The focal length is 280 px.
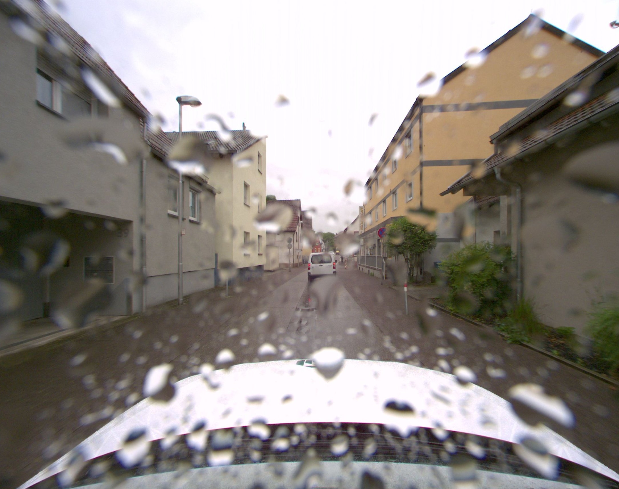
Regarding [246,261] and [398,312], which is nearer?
[398,312]

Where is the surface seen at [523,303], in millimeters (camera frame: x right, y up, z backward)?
(4746, -1287, -5982)

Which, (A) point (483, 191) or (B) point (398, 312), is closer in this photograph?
(B) point (398, 312)

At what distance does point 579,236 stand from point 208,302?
30.3ft

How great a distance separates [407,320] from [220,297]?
647 cm

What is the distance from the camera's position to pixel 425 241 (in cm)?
1186

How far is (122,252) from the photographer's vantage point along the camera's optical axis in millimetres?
7055

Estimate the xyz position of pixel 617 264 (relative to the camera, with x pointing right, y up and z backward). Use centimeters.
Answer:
(471, -30, -412)

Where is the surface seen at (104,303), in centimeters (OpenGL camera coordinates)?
(-517, -148, -699)

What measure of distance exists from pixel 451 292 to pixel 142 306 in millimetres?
7832

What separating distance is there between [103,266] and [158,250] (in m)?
1.44

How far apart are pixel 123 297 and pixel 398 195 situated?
16.4 metres

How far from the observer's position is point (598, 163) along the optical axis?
447cm

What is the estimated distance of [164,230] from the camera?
28.1 feet

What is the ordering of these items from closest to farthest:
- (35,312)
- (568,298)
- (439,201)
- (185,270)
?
(568,298) < (35,312) < (185,270) < (439,201)

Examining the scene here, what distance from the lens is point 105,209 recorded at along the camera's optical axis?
6151 millimetres

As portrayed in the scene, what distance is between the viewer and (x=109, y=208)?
6249 mm

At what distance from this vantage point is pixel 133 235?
7.08 m

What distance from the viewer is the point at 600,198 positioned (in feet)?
14.4

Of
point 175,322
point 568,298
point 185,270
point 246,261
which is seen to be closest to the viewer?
point 568,298

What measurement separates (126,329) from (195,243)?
17.8 feet

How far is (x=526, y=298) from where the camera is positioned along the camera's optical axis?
19.6 ft

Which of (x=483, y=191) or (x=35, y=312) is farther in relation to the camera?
(x=483, y=191)
